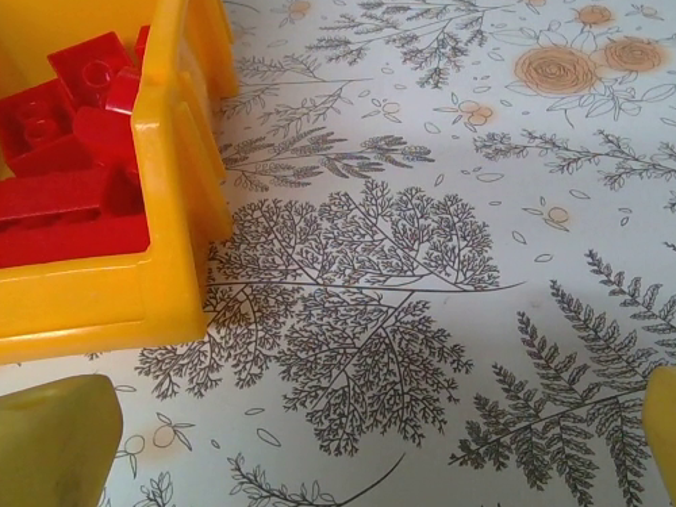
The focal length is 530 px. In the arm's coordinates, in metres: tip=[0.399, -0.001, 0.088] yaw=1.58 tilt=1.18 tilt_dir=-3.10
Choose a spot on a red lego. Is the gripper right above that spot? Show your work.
Red lego: at (88, 66)
Going straight down, the gripper lands at: (401, 497)
Error right in the picture ≈ -0.135 m
Error up in the picture ≈ 0.172 m
Picture right, in the arm's axes = (cos(yaw), sin(yaw)) = (cos(1.58), sin(1.58)) = (-0.009, 1.000)
Picture up, in the arm's axes = (-sin(yaw), cos(yaw)) = (-1.000, -0.009)
Move = error right * picture right + error up * picture up = -0.135 * (-0.009, 1.000) + 0.172 * (-1.000, -0.009) = (-0.171, -0.137) m
Goal = tip + move = (0.399, -0.001) + (-0.171, -0.137) = (0.228, -0.138) m
Distance to move = sqrt((-0.171)^2 + (-0.137)^2) = 0.219 m
Lined up (within 0.02 m)? 0.219 >= 0.02, so no
